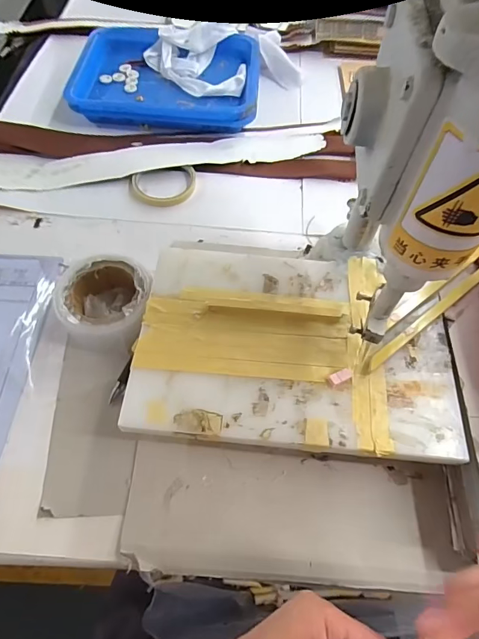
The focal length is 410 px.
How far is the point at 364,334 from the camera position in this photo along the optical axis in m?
0.351

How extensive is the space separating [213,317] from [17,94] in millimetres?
513

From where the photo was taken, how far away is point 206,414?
35.7 centimetres

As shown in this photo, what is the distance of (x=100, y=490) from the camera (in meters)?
0.381

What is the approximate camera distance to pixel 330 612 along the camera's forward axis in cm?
23.5

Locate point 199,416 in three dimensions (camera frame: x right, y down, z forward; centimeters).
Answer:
(-3.5, 8.5, 35.6)

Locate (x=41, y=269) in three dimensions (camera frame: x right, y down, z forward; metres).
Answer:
(-0.238, -0.060, 0.493)

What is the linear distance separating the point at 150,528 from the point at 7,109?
60.3 cm

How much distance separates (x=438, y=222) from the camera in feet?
0.742

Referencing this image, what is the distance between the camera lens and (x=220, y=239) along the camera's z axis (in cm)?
53.5

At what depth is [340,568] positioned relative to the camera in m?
0.357

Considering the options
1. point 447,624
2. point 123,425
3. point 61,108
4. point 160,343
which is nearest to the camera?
point 447,624

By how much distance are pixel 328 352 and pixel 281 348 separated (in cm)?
4.5

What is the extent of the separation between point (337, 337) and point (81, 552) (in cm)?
30.1

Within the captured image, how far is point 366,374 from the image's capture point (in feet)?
1.236

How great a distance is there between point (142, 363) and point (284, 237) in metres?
0.264

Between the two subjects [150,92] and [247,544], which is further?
[150,92]

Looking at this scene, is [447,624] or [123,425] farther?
[123,425]

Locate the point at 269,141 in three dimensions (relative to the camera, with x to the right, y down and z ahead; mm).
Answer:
(44, -262, 602)

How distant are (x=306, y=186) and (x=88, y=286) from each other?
32.5cm

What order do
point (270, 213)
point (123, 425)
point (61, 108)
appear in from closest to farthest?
point (123, 425) → point (270, 213) → point (61, 108)

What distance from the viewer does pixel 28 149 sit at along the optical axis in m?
0.582

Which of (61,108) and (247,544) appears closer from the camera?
(247,544)
